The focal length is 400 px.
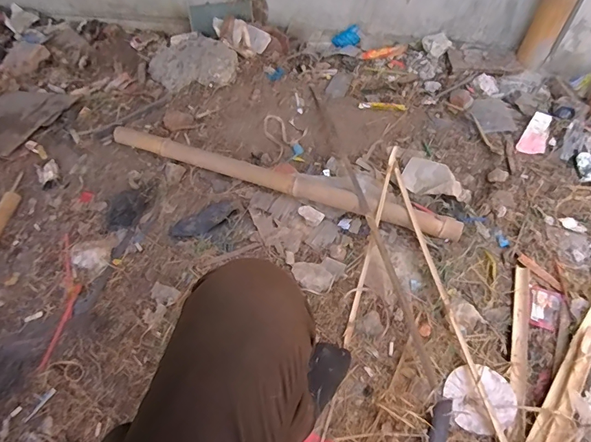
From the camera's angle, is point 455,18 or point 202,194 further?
point 455,18

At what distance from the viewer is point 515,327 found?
0.834 metres

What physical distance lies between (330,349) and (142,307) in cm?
41.8

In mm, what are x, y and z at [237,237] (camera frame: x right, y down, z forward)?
(-140, 39, 966)

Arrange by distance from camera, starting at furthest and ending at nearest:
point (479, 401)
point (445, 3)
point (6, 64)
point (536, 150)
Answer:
point (6, 64)
point (445, 3)
point (536, 150)
point (479, 401)

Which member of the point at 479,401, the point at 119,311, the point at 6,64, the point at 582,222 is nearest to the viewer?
the point at 479,401

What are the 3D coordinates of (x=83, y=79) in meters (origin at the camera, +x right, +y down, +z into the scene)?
(-0.743, -0.497, 1.400)

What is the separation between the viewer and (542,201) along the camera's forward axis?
1.004 m

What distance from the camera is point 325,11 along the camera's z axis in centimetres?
136.3

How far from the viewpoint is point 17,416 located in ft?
2.495

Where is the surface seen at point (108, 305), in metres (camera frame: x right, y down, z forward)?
(-0.412, 0.188, 0.884)

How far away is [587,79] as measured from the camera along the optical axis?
119.8 cm

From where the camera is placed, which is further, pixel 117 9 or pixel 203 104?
pixel 117 9

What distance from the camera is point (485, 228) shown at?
3.108 ft

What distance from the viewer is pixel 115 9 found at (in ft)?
4.883

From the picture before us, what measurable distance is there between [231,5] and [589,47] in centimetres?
111.6

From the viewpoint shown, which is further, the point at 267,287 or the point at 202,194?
the point at 202,194

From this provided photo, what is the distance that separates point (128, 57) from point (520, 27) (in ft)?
4.332

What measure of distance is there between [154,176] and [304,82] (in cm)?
57.1

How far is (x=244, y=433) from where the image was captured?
351 millimetres

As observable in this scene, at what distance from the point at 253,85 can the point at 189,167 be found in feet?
1.268

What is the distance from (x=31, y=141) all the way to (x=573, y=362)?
1.451 m

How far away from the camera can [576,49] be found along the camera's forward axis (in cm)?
117.9
